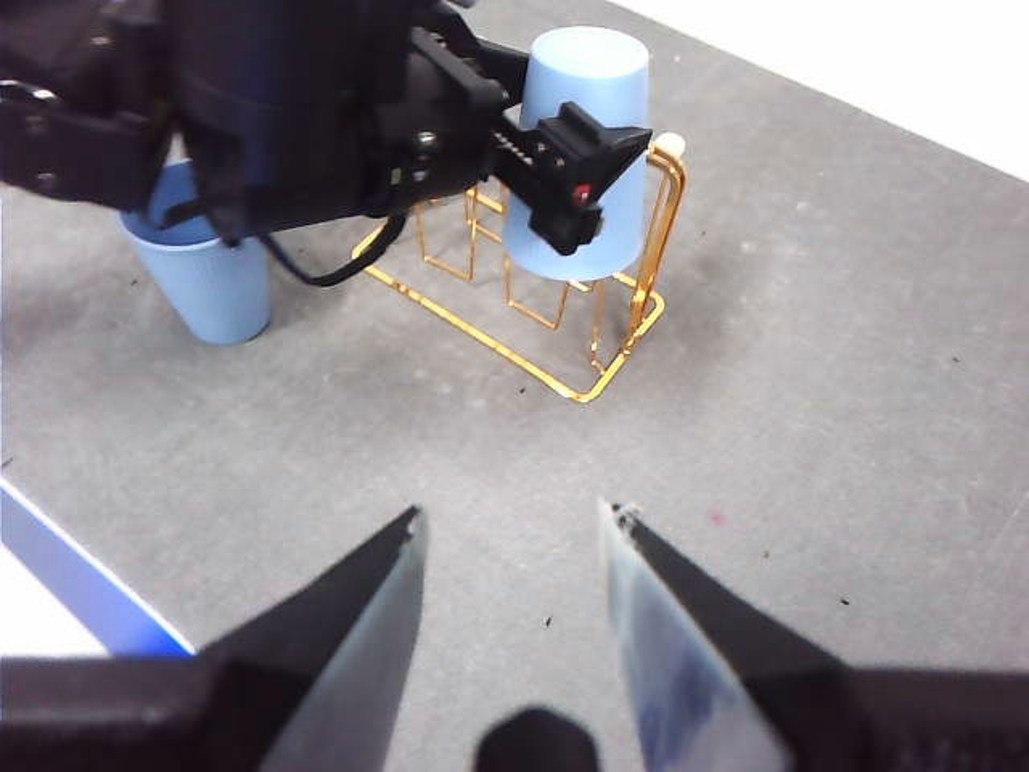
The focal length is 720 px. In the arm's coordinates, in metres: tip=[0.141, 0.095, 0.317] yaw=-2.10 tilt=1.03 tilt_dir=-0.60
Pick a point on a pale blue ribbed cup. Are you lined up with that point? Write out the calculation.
Pale blue ribbed cup: at (595, 68)
Where the gripper would land, going straight down: below the picture
Gap right in the picture ≈ 0.031 m
Gap up in the picture ≈ 0.236 m
Picture right, in the arm's axes = (cos(yaw), sin(yaw)) = (cos(-2.10), sin(-2.10)) = (-0.505, -0.863)
Picture up, in the arm's axes = (-sin(yaw), cos(yaw)) = (0.863, -0.505)
Move = gap right * picture right + gap up * picture up = 0.031 * (-0.505, -0.863) + 0.236 * (0.863, -0.505) = (0.188, -0.146) m
Target = tip + move = (0.141, 0.095) + (0.188, -0.146) = (0.329, -0.051) m
Distance to move = sqrt(0.188^2 + (-0.146)^2) = 0.238 m
Lined up (within 0.02 m)? 0.238 >= 0.02, so no
